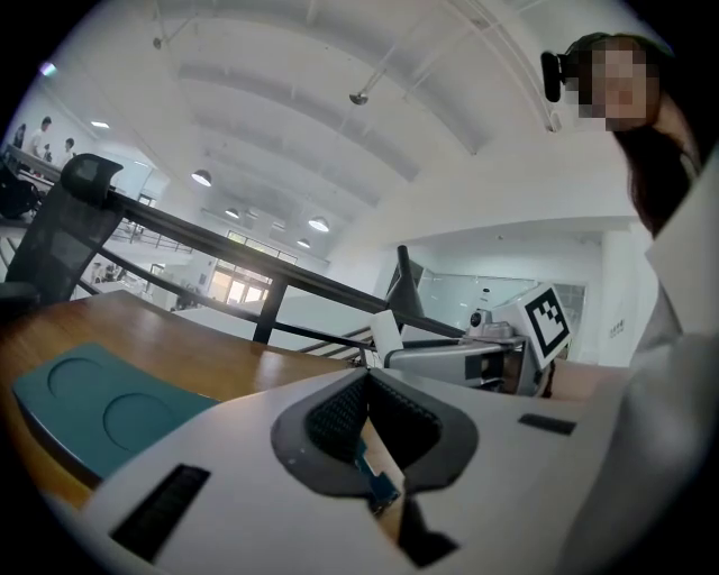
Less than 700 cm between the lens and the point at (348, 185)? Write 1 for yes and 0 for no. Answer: 1
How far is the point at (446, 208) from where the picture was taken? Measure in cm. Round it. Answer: I'd say 212 cm.
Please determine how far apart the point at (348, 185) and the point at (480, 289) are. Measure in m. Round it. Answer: Somewhere around 3.71 m.
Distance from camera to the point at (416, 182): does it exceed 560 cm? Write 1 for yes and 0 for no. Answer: 0
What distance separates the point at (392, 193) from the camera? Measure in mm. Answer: Depth: 3597 mm.
